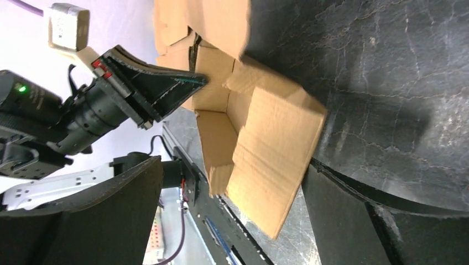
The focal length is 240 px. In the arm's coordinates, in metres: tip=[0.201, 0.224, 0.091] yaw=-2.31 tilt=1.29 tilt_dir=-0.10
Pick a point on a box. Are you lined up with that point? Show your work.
Box: pixel (261, 118)
Where the gripper would land if lowered straight down: (248, 159)
Gap right in the image ~ 0.013 m
Gap up in the image ~ 0.026 m
Image right, in the arm's axes = (cos(yaw), sin(yaw)) = (cos(-2.31), sin(-2.31)) = (-0.674, -0.739)
Image up, in the arm's axes = (-sin(yaw), cos(yaw)) = (0.739, -0.674)
Move = gap right * image right + gap up * image up = 0.013 * (-0.674, -0.739) + 0.026 * (0.739, -0.674) = (0.010, -0.027) m
Target = tip + move = (0.201, 0.224) + (0.010, -0.027) = (0.211, 0.197) m
Length of the move = sqrt(0.010**2 + (-0.027)**2) = 0.029 m
Lined up (within 0.02 m)? 0.029 >= 0.02, so no
